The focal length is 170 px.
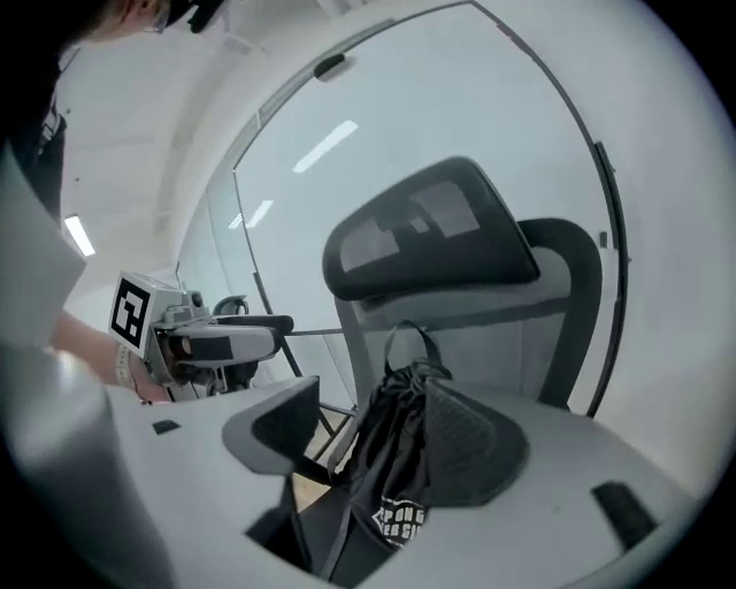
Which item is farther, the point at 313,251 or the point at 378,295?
the point at 313,251

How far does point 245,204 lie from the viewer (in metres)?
0.65

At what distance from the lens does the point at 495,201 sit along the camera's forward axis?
138 mm

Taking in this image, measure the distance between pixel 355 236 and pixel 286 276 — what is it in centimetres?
44.5

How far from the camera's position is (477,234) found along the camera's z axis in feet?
0.58

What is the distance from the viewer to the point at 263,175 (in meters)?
0.55

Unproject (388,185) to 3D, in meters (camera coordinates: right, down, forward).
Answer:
(0.044, -0.260, 0.377)

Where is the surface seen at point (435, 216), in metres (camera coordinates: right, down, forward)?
(0.090, -0.106, 0.219)

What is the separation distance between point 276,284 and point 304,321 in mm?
201

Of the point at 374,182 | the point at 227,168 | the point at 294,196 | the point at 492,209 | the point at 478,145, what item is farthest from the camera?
the point at 227,168

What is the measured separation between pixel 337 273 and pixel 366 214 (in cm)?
12.8

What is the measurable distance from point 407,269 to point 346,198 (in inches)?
11.73

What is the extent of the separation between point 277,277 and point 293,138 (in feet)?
1.73

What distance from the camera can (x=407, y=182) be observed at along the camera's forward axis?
231mm

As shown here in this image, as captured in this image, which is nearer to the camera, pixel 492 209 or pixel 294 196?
pixel 492 209

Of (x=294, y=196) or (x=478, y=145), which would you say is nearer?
(x=478, y=145)

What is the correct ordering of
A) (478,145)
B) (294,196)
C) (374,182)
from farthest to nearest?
(294,196)
(374,182)
(478,145)

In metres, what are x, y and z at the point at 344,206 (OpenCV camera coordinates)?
(-0.069, -0.241, 0.447)

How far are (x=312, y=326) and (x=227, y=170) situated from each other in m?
1.60

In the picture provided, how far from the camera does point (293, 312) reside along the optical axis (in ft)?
2.28

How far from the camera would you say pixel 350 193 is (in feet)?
1.40

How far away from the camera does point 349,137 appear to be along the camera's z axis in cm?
37.3

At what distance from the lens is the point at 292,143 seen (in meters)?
0.45
